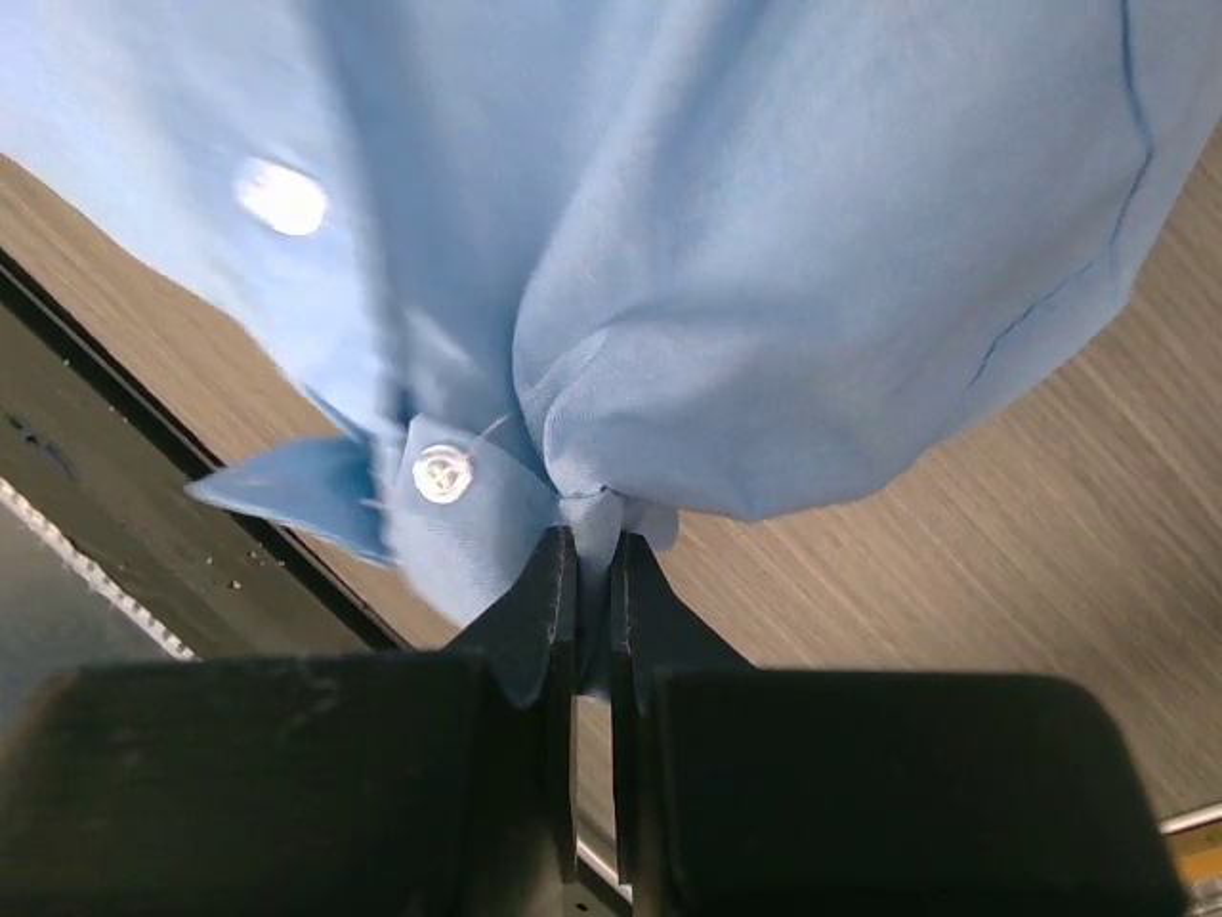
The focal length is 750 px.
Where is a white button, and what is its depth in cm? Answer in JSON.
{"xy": [287, 199], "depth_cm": 15.6}
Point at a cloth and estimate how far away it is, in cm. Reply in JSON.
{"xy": [655, 258], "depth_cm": 15.9}
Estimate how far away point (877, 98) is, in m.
0.13
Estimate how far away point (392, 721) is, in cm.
3.8
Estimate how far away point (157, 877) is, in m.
0.03
